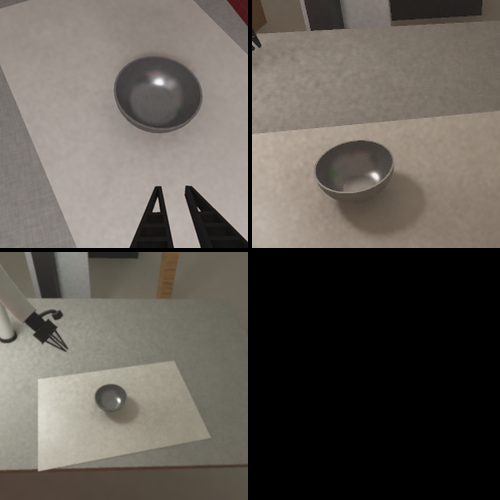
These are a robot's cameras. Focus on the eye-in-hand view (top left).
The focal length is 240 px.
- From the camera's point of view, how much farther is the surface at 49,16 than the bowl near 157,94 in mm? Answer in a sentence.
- The difference in camera distance, the surface at 49,16 minus the bowl near 157,94, is 84 mm.
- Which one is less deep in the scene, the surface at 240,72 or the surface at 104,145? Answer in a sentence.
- Comparing the surface at 240,72 and the surface at 104,145, the smaller distance from the camera belongs to the surface at 104,145.
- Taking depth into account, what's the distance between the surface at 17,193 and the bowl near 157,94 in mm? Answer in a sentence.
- distance from the surface at 17,193 to the bowl near 157,94 is roughly 263 mm
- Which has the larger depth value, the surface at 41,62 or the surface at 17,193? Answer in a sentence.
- Comparing the surface at 17,193 and the surface at 41,62, the more distant object is the surface at 41,62.
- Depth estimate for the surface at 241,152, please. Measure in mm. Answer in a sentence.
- The surface at 241,152 lies at roughly 369 mm from the camera.
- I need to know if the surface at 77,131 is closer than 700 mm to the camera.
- yes
